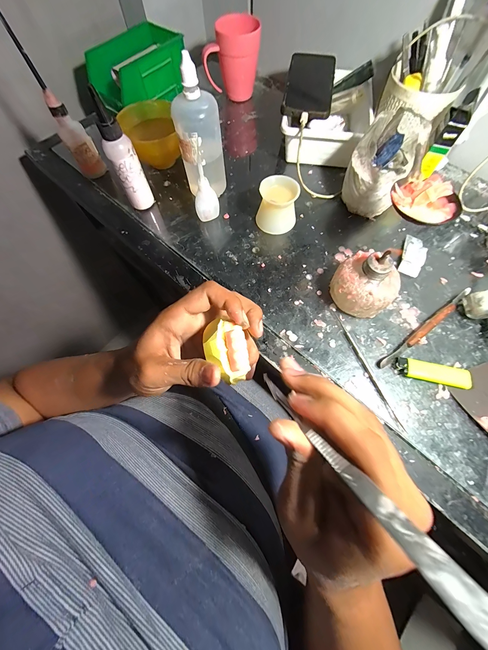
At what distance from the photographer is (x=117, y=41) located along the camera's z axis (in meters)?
0.43

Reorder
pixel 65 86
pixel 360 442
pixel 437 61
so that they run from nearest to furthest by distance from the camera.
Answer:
pixel 360 442, pixel 437 61, pixel 65 86

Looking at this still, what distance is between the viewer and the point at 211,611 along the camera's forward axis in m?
0.17

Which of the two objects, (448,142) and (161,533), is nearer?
(161,533)

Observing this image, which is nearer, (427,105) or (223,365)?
(223,365)

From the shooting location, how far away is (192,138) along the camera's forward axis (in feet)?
1.03

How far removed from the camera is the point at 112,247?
30.08 inches

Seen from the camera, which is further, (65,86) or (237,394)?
(65,86)

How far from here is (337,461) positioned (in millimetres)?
127

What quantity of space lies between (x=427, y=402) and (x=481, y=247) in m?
0.26

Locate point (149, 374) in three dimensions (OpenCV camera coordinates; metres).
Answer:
(-0.077, 0.040, 0.200)

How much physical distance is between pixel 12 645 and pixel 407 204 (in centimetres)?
42.8

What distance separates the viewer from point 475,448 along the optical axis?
264 mm

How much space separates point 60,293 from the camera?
0.77m

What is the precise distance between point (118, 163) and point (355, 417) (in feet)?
1.30

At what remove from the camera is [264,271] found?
35.3 cm

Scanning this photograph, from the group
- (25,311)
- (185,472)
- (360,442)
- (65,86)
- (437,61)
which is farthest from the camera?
(25,311)

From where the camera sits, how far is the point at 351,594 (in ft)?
0.54

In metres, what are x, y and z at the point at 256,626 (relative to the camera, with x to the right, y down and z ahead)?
(0.009, 0.219, 0.178)

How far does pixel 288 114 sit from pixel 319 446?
1.530 feet

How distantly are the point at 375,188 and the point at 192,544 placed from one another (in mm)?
446

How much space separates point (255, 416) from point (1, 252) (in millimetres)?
732

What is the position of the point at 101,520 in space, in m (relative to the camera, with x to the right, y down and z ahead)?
(-0.108, 0.148, 0.184)
